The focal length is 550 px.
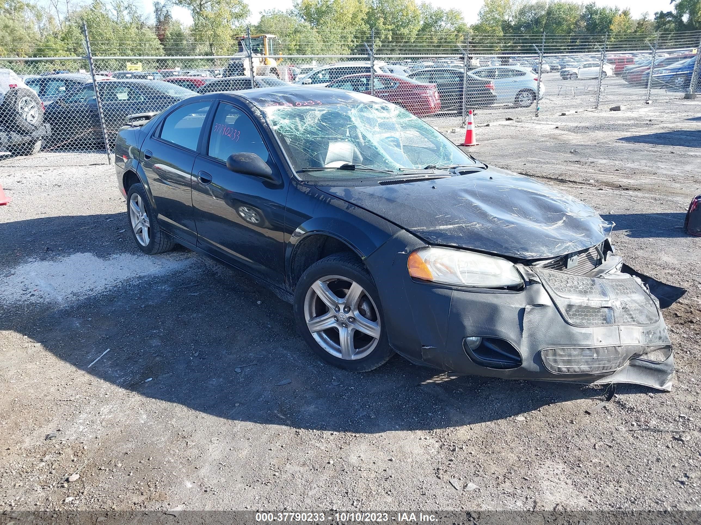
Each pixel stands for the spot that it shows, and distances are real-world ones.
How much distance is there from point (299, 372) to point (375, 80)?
531 inches

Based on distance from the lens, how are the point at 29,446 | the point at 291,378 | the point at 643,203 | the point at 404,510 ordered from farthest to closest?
1. the point at 643,203
2. the point at 291,378
3. the point at 29,446
4. the point at 404,510

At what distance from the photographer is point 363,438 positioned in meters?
2.81

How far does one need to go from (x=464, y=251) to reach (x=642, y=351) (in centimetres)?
107

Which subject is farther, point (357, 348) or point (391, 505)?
point (357, 348)

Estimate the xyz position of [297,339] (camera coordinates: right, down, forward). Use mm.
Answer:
(-368, 534, 3836)

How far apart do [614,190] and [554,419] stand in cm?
592

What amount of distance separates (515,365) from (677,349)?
1.51 metres

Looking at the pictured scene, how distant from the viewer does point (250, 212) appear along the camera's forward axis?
3.85 metres

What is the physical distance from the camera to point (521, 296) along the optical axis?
274 centimetres

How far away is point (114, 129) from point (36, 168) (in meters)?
2.17

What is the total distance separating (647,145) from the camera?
11.7 metres

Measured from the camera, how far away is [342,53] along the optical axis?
41.1 meters

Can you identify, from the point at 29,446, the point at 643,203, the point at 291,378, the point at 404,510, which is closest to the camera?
the point at 404,510

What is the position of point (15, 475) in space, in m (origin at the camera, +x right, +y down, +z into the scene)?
(-1.56, 0.99, 2.58)

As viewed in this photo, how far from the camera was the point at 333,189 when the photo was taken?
347 centimetres

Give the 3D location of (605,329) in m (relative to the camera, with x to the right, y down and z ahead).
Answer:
(1.29, 0.34, 2.79)

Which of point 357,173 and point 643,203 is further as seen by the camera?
point 643,203

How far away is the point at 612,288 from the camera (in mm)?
2955

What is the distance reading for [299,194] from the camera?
11.6 feet

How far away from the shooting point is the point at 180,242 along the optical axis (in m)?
4.89

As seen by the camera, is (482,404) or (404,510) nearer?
(404,510)

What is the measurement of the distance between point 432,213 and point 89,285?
3.30 metres
